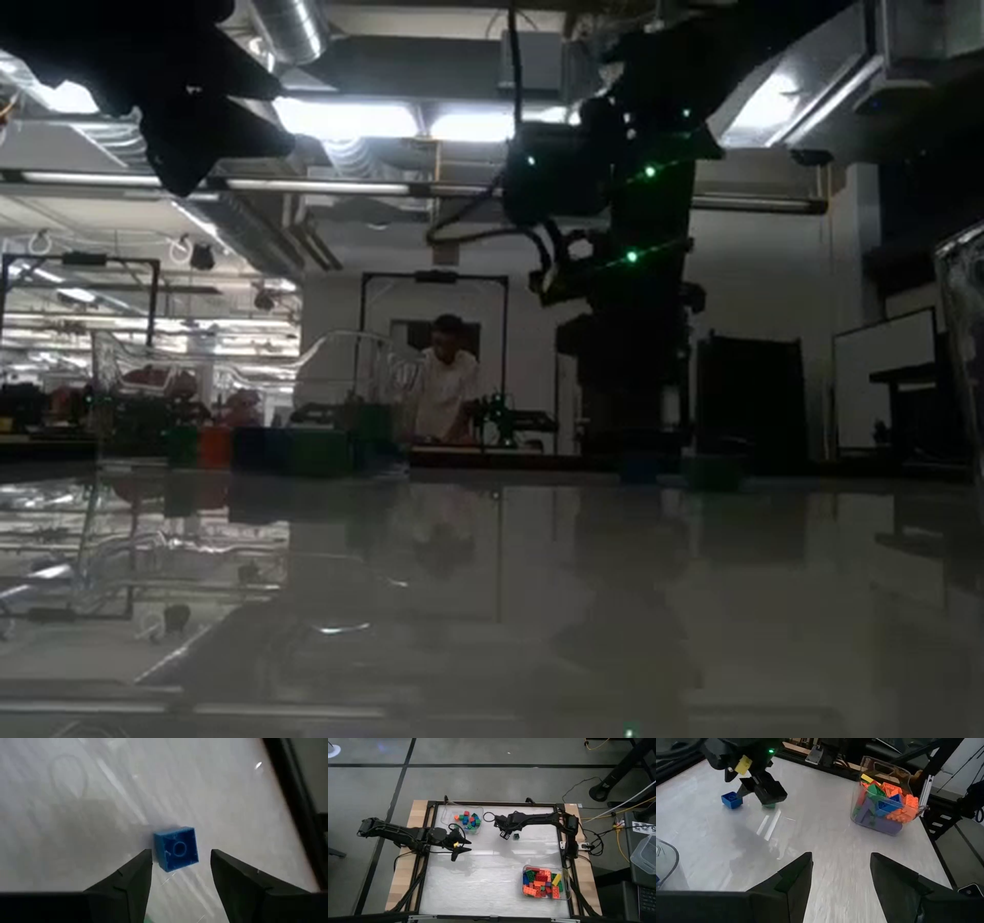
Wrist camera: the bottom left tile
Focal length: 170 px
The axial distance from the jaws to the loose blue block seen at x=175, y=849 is 3.6 cm.
